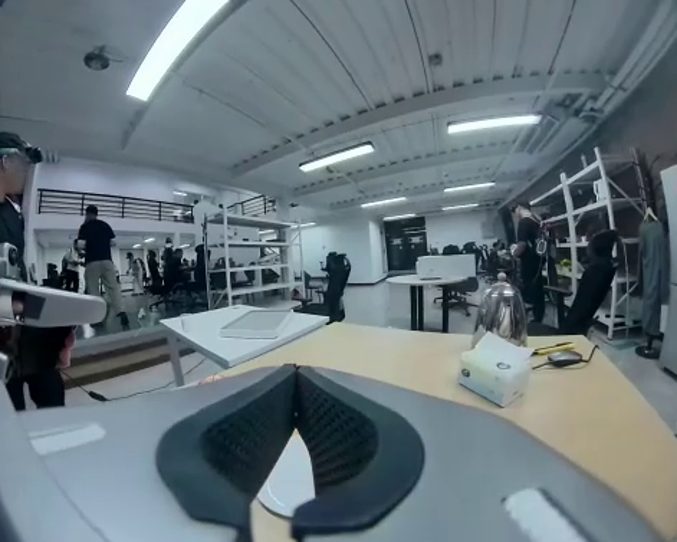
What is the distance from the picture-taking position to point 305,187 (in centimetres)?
492.3

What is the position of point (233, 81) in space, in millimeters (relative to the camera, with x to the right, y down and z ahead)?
(-949, -1864, 1517)

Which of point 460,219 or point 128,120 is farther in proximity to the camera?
point 460,219

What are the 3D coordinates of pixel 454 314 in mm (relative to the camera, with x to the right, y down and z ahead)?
(1904, 702, 3418)

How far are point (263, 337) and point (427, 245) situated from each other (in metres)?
5.235

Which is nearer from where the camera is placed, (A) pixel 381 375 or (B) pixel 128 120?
(A) pixel 381 375

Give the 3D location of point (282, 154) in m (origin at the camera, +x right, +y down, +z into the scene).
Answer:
(-0.810, -1.780, 2.962)

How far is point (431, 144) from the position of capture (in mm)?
3359

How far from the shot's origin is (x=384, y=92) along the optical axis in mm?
2045

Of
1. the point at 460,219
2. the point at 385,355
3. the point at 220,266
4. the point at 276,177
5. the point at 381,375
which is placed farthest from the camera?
the point at 460,219

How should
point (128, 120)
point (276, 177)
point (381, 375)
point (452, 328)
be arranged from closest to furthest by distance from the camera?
point (381, 375) → point (128, 120) → point (452, 328) → point (276, 177)

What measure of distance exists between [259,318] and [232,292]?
227.9 cm

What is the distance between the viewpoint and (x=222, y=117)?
79.16 inches

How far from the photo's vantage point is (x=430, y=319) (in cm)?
331.8

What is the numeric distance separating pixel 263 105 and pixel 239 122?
0.452 m

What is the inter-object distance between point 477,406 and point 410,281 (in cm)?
224.2

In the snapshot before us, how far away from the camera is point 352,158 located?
12.308 feet

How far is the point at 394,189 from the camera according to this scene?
16.832 ft

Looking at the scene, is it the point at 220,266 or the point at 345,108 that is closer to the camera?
the point at 345,108

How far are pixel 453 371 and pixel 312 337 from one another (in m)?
0.519

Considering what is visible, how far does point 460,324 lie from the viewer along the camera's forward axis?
294.1 centimetres

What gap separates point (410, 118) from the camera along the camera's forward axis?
8.495ft

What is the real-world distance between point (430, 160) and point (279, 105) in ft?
9.931
